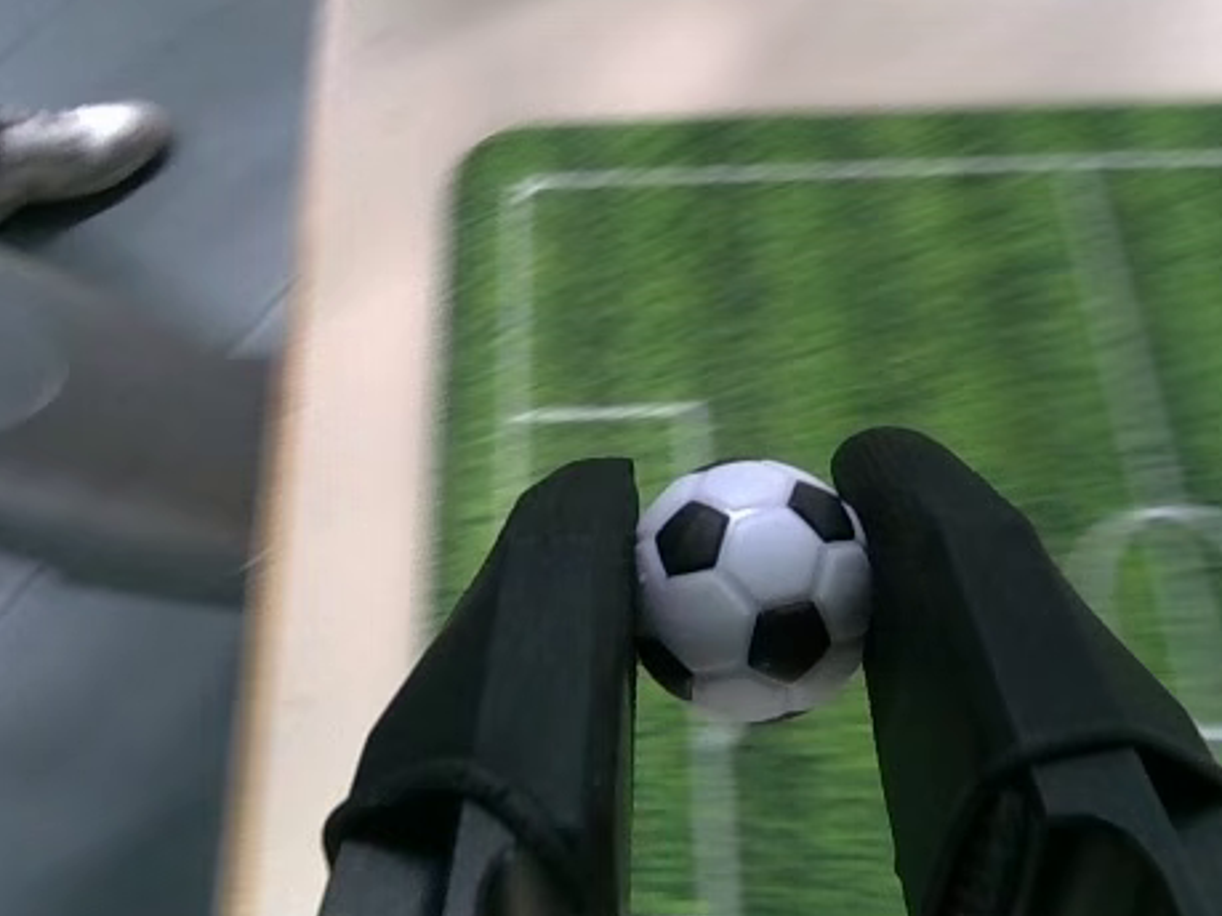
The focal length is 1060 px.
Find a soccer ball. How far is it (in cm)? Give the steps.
Position in the image: (752, 587)
Opposite edges: (753, 461), (753, 722)
Apparent span = 722 − 461 = 261 px
Actual span ≈ 2.2 cm
Distance = focal length × actual span / apparent span = 1060 × 2.2 / 261 = 8.9 cm
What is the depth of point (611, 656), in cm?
6.8
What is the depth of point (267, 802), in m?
0.157
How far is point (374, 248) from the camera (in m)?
0.199
